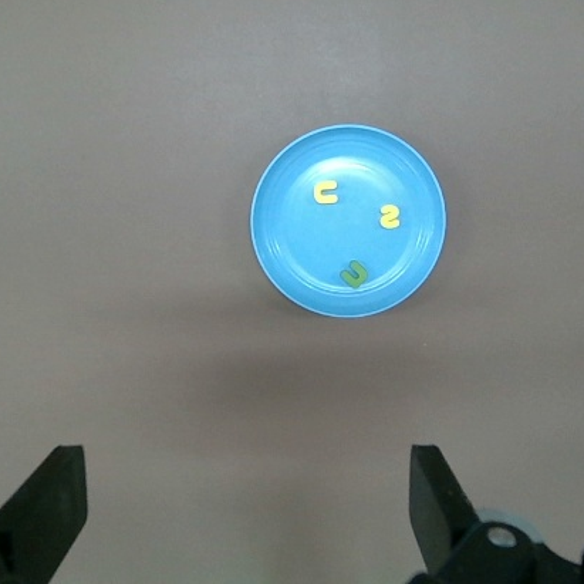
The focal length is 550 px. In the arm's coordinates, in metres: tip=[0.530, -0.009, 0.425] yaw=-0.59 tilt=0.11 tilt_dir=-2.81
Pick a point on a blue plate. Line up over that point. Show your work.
Blue plate: at (294, 236)
Going straight down, the gripper lands at: (301, 237)
Offset right in the picture ≈ -0.007 m
Offset up in the picture ≈ 0.001 m
Picture right, in the arm's axes = (cos(yaw), sin(yaw)) = (cos(-0.59), sin(-0.59)) = (0.831, -0.556)
Picture up, in the arm's axes = (-sin(yaw), cos(yaw)) = (0.556, 0.831)
Move = offset right * picture right + offset up * picture up = -0.007 * (0.831, -0.556) + 0.001 * (0.556, 0.831) = (-0.005, 0.005) m
Target = tip + move = (0.530, -0.009) + (-0.005, 0.005) = (0.525, -0.004) m
Distance to move = sqrt((-0.005)^2 + 0.005^2) = 0.007 m
Already lined up (within 0.02 m)? 0.007 < 0.02, so yes
